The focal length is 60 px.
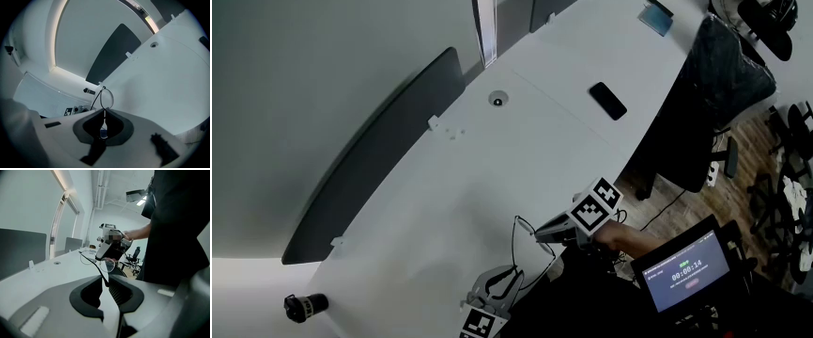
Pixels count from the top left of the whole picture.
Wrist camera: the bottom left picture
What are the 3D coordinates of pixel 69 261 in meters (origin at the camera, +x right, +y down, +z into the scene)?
(-0.365, 0.086, 0.540)

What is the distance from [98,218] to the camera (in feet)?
7.904

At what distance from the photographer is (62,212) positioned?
2.128 ft

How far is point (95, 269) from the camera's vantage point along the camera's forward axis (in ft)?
1.680

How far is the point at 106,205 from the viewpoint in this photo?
7.519 feet

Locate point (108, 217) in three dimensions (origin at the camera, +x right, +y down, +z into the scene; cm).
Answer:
(15.4, -178.5, 244.8)

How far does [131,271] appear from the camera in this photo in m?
2.441

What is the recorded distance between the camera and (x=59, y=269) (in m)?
0.366

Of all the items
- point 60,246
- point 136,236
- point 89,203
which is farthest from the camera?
point 89,203

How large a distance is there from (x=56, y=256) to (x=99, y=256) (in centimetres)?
102.2

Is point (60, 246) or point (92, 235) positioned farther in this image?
point (92, 235)

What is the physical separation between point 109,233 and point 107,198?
3.007 metres

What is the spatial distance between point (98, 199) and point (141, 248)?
11.395ft

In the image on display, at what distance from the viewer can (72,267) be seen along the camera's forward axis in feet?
1.461

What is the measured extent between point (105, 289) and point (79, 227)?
155.6 cm

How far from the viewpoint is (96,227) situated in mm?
2472

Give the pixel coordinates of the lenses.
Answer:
(108, 265)

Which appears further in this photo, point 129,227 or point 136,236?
point 129,227
